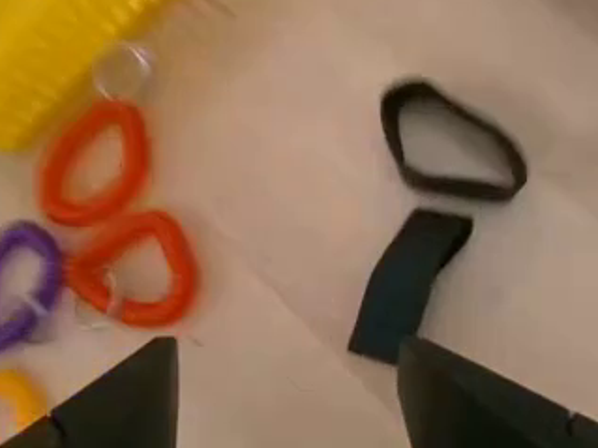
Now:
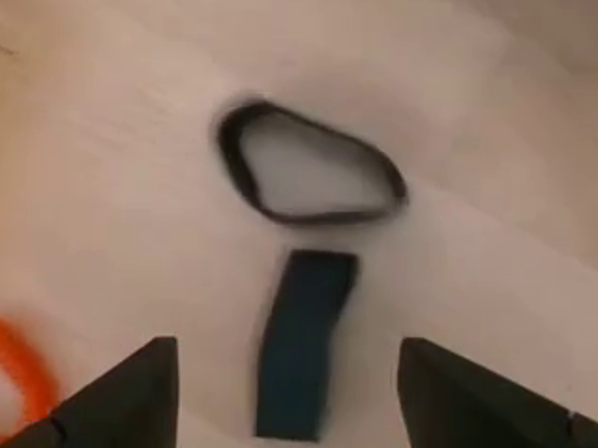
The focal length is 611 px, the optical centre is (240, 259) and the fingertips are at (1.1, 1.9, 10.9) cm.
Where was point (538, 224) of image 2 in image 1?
out of view
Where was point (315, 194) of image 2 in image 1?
[451, 164]
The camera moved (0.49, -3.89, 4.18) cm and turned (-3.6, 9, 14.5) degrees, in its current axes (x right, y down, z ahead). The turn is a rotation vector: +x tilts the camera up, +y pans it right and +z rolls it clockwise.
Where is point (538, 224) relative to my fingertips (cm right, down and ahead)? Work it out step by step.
In image 1: out of view, so can't triangulate
Depth ≈ 16.7 cm
Right of the camera = (x - centre x) · depth / focal length = (538 - 240) · 16.7 / 611 = 8.1 cm
Down from the camera = (y - centre y) · depth / focal length = (224 - 259) · 16.7 / 611 = -1.0 cm
From the fingertips = (right, down, depth) - fingertips = (8.1, -1.0, 16.7) - (1.1, 1.9, 10.9) = (7.0, -2.9, 5.8) cm
Between the fingers? no
